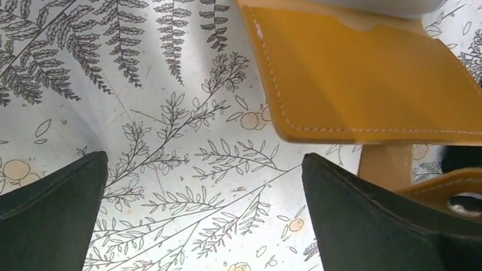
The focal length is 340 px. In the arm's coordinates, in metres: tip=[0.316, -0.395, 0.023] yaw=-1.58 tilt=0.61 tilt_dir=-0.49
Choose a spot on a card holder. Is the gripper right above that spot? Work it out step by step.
Card holder: pixel (364, 79)
Where the gripper would land: (196, 144)
Offset right in the image ≈ 0.050 m
Offset up in the image ≈ 0.038 m
Image right, in the arm's axes = (cos(yaw), sin(yaw)) = (cos(-1.58), sin(-1.58)) = (-0.009, -1.000)
Image up, in the arm's axes = (-sin(yaw), cos(yaw)) = (1.000, -0.009)
Move = offset right · image right + offset up · image up = 0.050 · (-0.009, -1.000) + 0.038 · (1.000, -0.009) = (0.038, -0.050) m
Goal = tip + move = (0.316, -0.395) + (0.038, -0.050) = (0.354, -0.445) m
Distance to move = √(0.038² + (-0.050)²) = 0.063 m
Lined up (within 0.02 m)? 0.063 ≥ 0.02, so no
